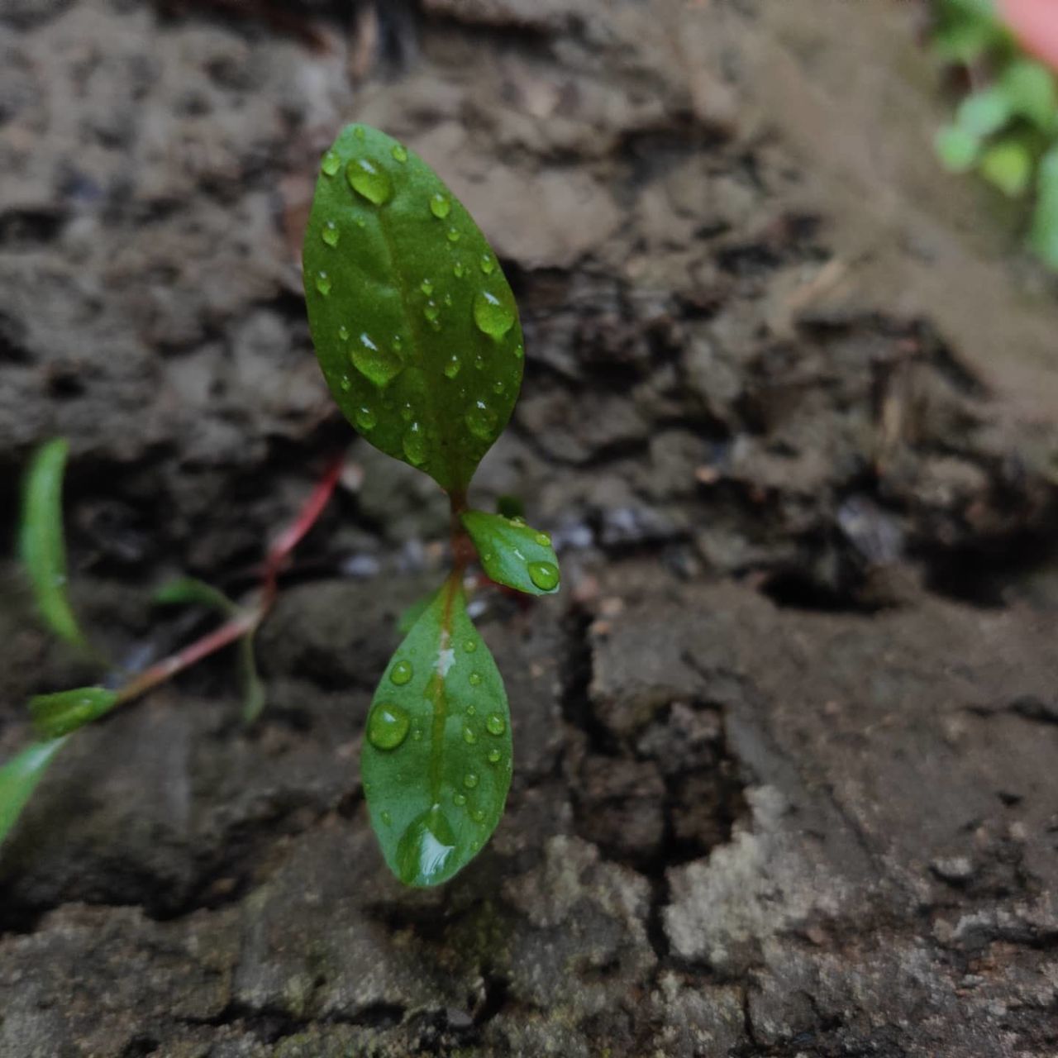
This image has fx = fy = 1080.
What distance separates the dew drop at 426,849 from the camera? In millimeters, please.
Estimated at 54 millimeters.
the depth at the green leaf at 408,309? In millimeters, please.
The camera is 57 millimeters from the green leaf at 408,309.
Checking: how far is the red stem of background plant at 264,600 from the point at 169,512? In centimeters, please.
Estimated: 0.9 centimeters.
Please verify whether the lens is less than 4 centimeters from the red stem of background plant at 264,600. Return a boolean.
False
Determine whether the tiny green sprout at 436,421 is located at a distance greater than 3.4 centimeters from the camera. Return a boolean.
True
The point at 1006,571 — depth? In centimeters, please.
That's 8.1 centimeters.
